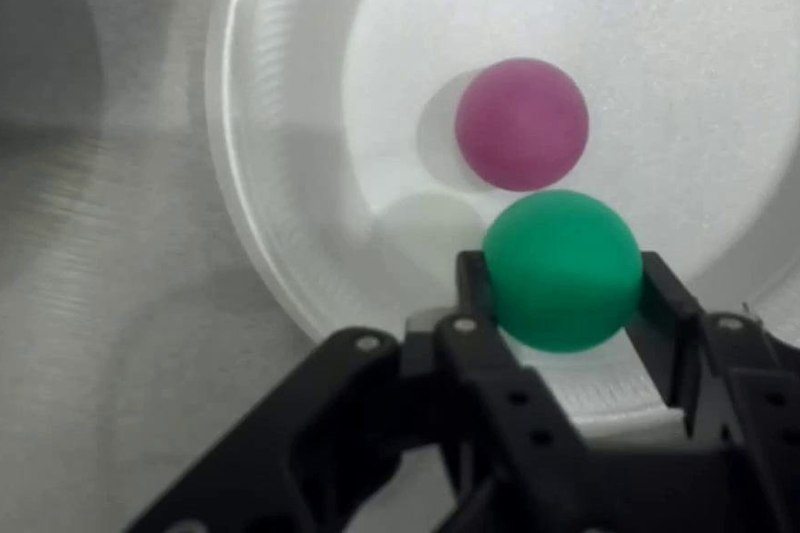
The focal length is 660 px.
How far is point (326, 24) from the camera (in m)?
0.199
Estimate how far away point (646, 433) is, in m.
0.261
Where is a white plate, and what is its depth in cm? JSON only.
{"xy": [748, 6], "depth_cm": 21.5}
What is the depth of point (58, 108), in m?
0.208
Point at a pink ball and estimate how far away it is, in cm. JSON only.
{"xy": [523, 118], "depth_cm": 18.4}
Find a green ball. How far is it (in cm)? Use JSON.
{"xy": [563, 255], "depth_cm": 15.0}
